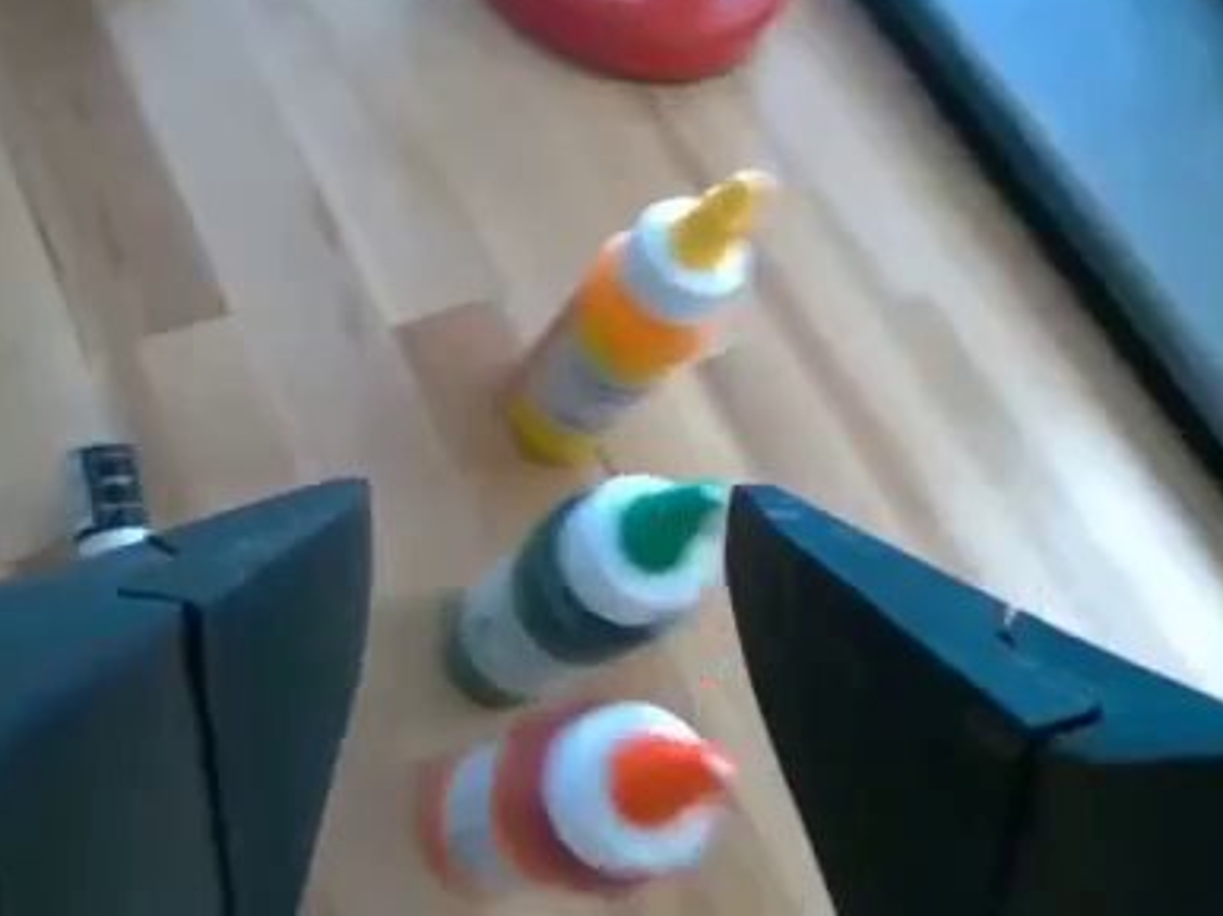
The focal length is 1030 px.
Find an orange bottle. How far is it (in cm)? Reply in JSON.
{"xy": [670, 270], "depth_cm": 23.5}
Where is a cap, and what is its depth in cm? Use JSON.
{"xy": [670, 518], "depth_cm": 19.1}
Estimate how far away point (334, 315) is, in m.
0.31
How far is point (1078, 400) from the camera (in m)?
0.39
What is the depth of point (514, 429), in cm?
31.2
